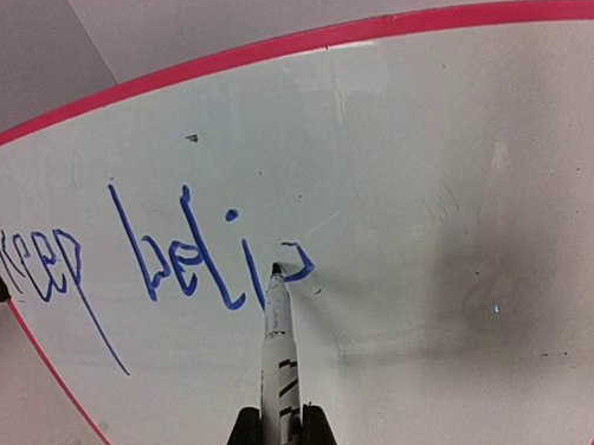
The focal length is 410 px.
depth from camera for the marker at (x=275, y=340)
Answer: I'd estimate 4.5in.
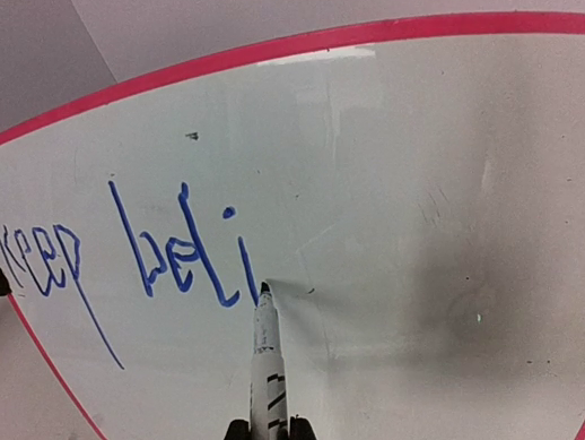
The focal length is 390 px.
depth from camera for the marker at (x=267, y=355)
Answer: I'd estimate 4.4in.
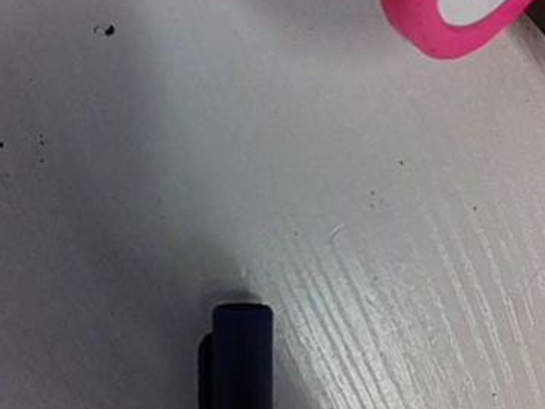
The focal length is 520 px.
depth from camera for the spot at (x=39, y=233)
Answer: I'd estimate 3.7in.
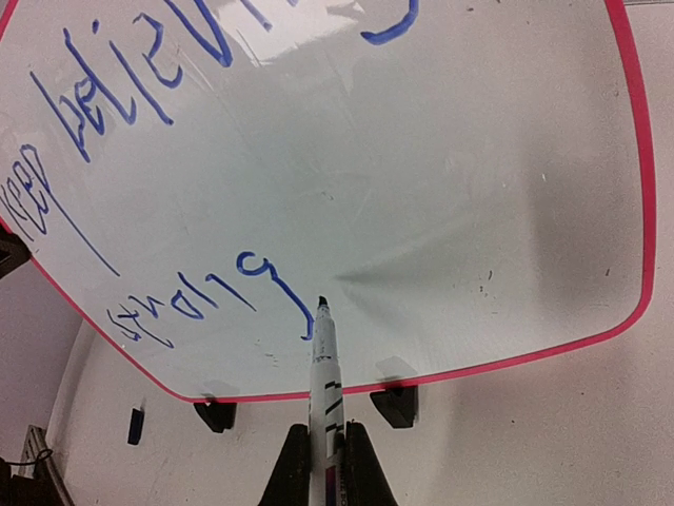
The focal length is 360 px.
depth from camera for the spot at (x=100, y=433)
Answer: I'd estimate 15.4in.
